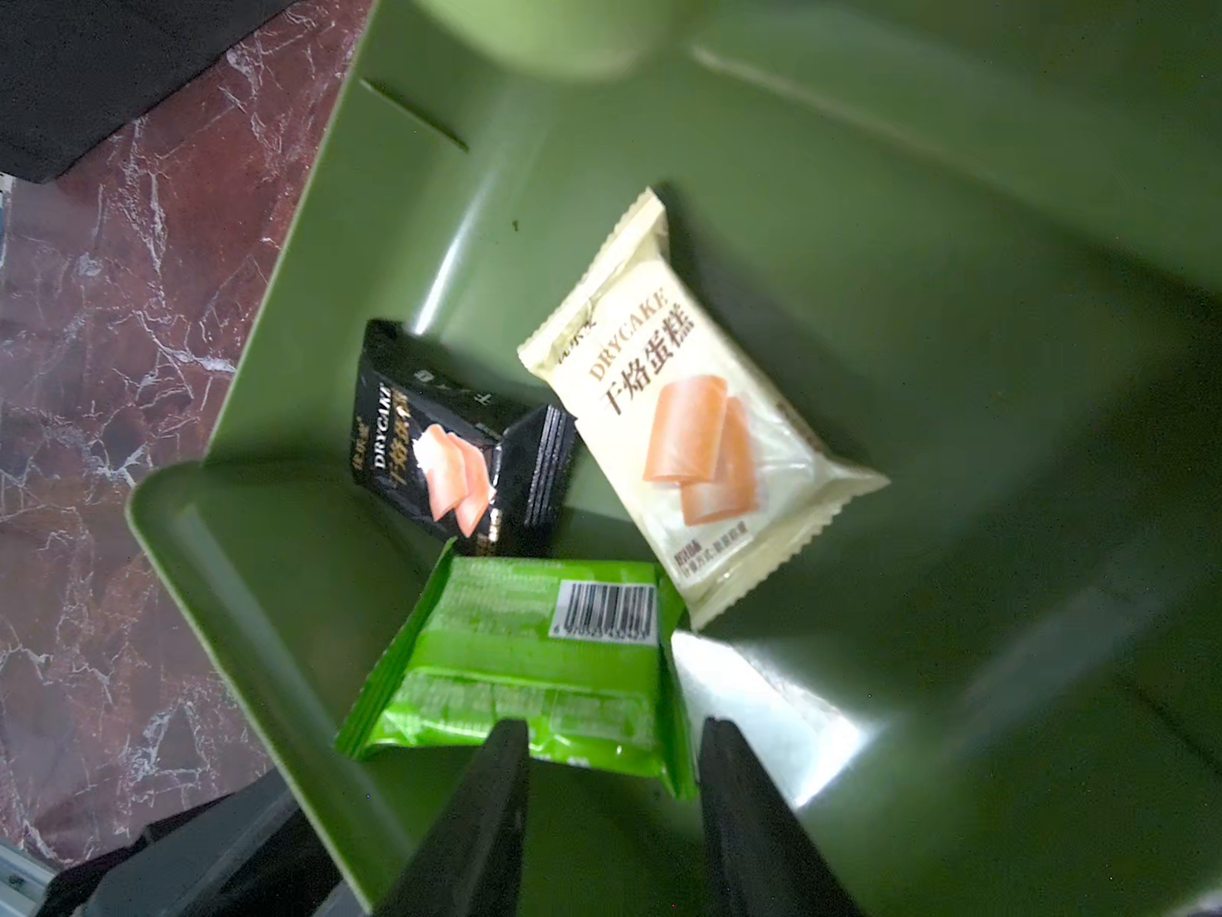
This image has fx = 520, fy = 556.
**Question:** Which side of the pale yellow packet near column 690, row 429, left or right in the camera view, faces away from the black packet near column 445, row 445?
**Answer:** right

**Question:** To stack the pale yellow packet near column 690, row 429 on top of the black packet near column 445, row 445, which way across the picture must the pale yellow packet near column 690, row 429 be moved, right or left?
**Answer:** left

